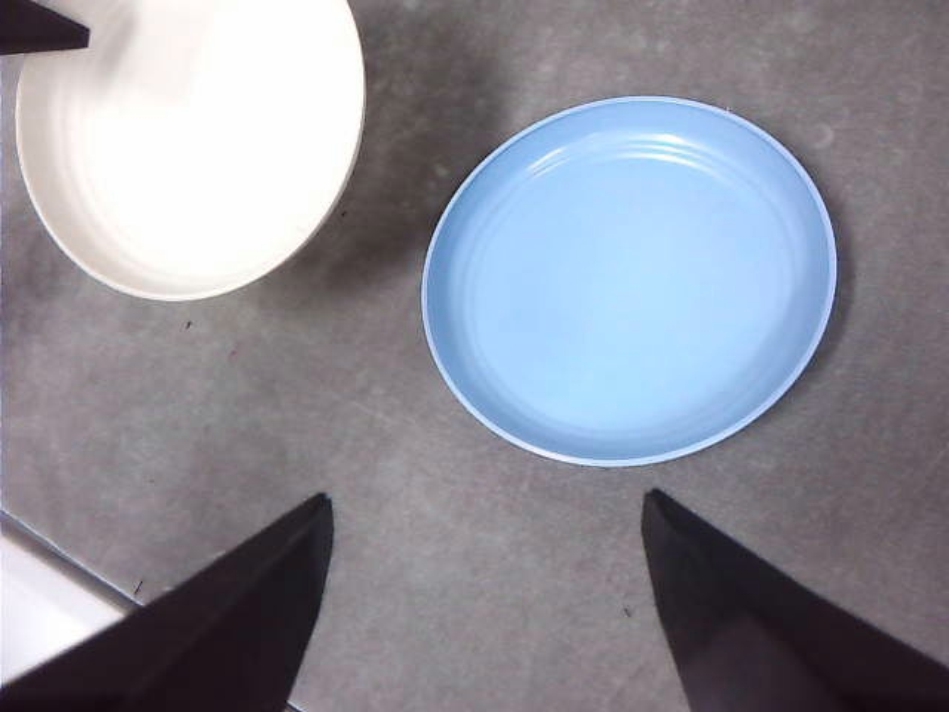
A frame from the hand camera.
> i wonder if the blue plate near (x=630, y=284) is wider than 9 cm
Yes.
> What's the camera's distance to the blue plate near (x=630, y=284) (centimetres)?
34.7 cm.
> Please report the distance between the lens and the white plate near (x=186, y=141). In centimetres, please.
36.5 cm.
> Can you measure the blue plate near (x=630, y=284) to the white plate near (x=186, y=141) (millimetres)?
252 mm.
